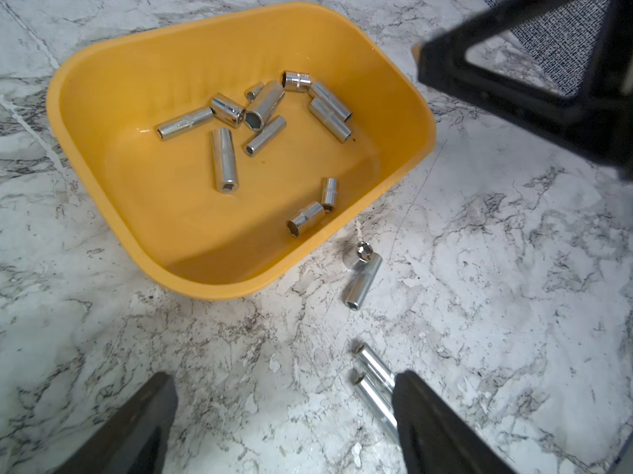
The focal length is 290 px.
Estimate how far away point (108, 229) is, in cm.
18.3
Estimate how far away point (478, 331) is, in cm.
23.4
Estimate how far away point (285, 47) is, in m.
0.26
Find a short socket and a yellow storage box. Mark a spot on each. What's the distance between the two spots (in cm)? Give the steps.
Short socket: pixel (364, 250), depth ≈ 21.4 cm
Yellow storage box: pixel (171, 217), depth ≈ 19.6 cm
Gap across the image ≈ 13.7 cm
Depth gap = 21.4 - 19.6 = 1.8 cm
Straight-line distance = √(gap across the image² + depth gap²) = √(13.7² + 1.8²) = 13.8 cm
